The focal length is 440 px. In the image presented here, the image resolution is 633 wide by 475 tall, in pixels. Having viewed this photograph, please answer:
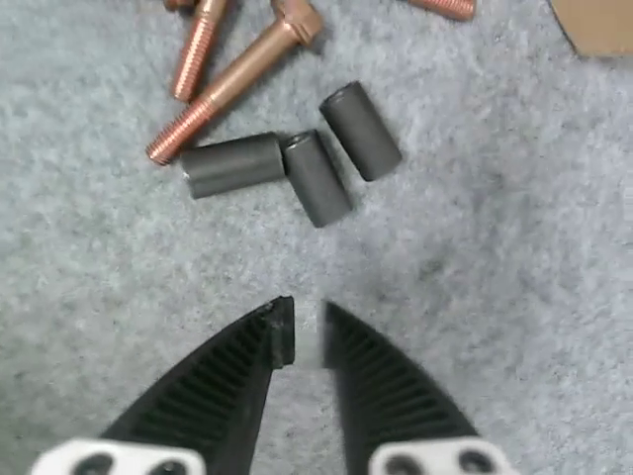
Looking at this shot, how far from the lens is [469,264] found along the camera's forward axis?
0.21m

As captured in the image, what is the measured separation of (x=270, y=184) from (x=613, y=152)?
162mm

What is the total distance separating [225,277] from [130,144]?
0.204 ft

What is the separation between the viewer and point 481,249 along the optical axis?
0.684 feet

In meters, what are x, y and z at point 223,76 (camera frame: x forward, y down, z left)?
(0.154, -0.055, 0.035)

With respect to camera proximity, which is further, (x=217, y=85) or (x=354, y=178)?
(x=354, y=178)

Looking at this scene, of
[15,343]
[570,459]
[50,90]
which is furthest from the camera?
[570,459]

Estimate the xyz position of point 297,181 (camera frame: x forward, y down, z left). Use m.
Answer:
(0.164, -0.021, 0.011)

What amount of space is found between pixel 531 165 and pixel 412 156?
5.8 centimetres

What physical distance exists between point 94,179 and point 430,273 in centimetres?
14.4

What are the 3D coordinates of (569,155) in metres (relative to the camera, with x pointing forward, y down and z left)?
(0.205, -0.038, -0.111)

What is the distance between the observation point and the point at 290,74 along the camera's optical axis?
167mm

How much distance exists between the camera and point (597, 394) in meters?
0.26

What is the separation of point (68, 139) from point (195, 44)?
56 mm

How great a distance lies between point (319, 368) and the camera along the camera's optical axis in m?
0.21

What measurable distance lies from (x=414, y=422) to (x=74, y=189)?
0.14 metres

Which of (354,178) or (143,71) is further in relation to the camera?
(354,178)

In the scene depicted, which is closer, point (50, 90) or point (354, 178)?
point (50, 90)

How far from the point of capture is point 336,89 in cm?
17.2

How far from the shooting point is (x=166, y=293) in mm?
181

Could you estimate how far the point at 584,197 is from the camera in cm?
21.4

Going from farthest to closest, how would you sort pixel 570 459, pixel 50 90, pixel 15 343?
pixel 570 459, pixel 15 343, pixel 50 90

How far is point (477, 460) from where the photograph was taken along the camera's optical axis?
7.5 centimetres
